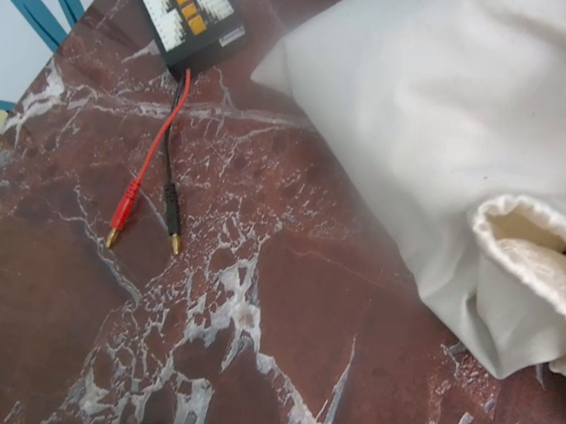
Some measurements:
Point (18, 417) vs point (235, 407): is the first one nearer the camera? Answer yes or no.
no
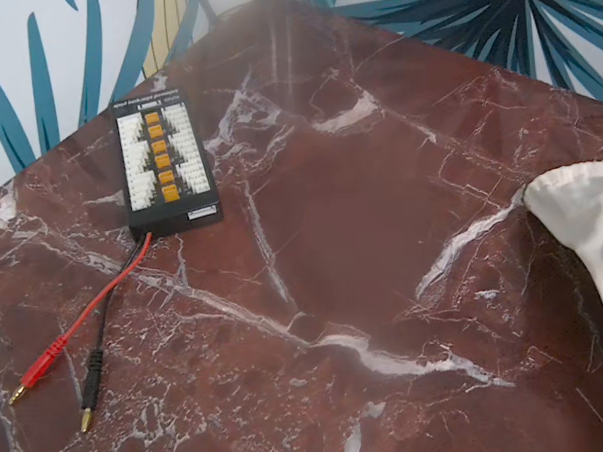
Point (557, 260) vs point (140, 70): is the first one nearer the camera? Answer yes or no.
yes
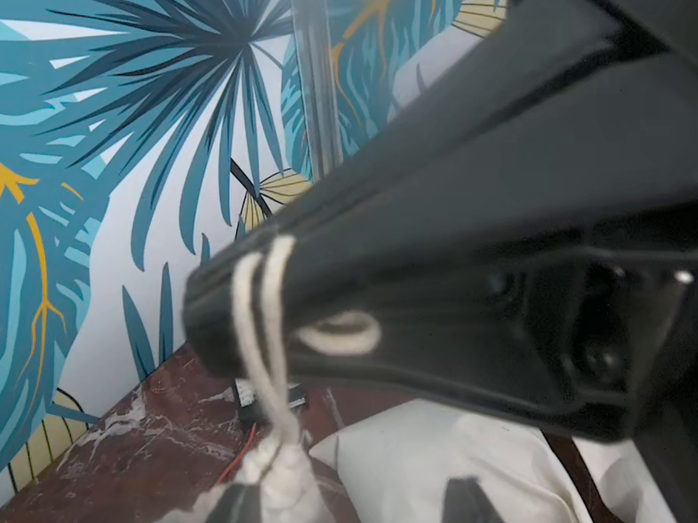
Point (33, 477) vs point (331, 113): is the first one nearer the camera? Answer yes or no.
yes
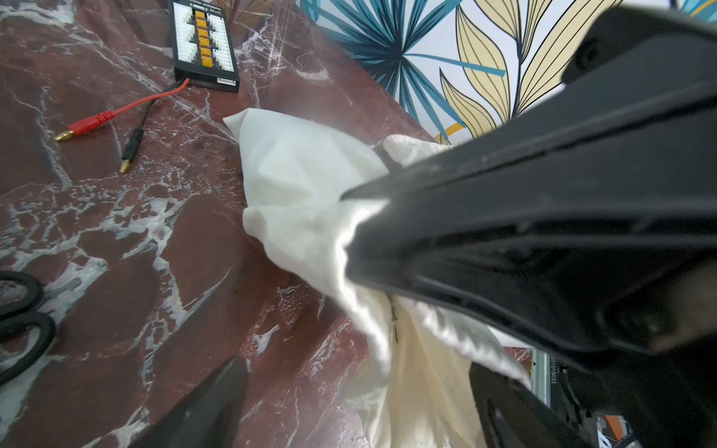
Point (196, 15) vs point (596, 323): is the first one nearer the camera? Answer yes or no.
no
